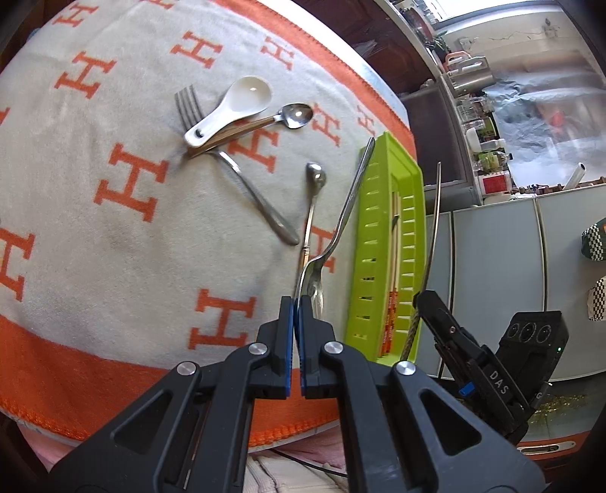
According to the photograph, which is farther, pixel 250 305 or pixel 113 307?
pixel 250 305

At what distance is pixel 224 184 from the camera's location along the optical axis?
0.17 metres

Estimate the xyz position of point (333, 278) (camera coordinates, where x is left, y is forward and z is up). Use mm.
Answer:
(-36, 232, -41)

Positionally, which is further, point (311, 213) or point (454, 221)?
point (454, 221)

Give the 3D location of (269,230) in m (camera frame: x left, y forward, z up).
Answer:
(0.023, 0.190, 0.007)

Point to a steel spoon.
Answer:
(342, 212)

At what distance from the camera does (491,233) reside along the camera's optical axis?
21.61 inches

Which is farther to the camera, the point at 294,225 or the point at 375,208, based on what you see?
the point at 375,208

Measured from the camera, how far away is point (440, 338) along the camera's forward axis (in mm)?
144

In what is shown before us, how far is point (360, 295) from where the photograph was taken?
23.8 cm

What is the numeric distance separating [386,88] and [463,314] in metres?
0.67

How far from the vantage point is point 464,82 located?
0.77 metres

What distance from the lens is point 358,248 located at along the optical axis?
0.855ft

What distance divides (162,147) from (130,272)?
88mm

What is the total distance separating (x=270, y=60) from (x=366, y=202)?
0.669 ft

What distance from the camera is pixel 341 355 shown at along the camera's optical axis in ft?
0.24

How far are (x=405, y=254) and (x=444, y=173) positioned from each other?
61.0 cm

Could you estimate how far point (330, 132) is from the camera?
0.26m
